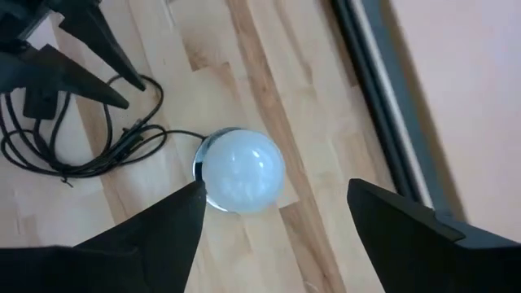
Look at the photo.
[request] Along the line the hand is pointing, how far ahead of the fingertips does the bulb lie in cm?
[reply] 6.2cm
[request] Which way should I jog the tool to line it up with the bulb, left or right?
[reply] Left
